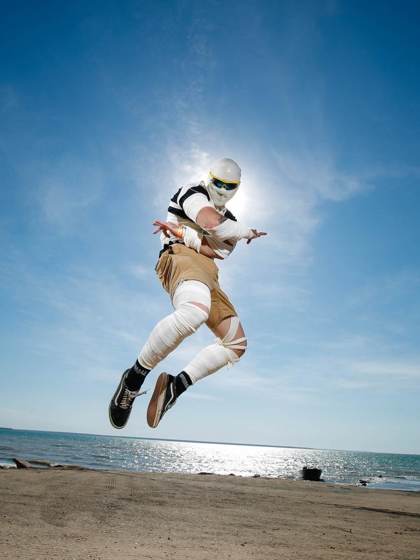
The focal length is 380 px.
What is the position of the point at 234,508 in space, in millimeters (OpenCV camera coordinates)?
(408, 3844, 6402)

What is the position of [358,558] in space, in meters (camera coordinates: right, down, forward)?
(1.48, 2.78, 3.79)

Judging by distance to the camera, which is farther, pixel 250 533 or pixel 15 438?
pixel 15 438

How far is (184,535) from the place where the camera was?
14.4 ft

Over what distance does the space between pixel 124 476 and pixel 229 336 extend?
794 centimetres

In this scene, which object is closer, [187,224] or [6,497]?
[187,224]

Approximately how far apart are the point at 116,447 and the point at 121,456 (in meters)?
37.2

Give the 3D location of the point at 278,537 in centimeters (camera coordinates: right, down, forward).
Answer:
(82, 309, 457)

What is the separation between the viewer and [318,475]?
72.1 ft

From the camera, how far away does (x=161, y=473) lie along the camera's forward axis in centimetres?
1103

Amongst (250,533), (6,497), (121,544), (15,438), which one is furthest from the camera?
(15,438)

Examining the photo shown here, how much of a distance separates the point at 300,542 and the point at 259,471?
132 feet

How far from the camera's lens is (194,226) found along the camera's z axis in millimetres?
3338

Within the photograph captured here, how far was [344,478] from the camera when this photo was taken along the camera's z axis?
32562mm

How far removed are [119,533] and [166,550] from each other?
2.99 ft

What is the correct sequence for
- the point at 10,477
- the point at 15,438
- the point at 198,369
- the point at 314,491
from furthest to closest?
1. the point at 15,438
2. the point at 314,491
3. the point at 10,477
4. the point at 198,369

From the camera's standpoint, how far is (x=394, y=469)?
58375mm

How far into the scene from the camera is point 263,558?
11.8 feet

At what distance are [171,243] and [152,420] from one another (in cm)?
146

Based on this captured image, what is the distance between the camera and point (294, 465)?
6272cm

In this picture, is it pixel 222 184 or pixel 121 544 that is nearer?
pixel 222 184

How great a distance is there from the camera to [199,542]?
4.10 meters

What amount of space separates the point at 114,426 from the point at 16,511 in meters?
3.35
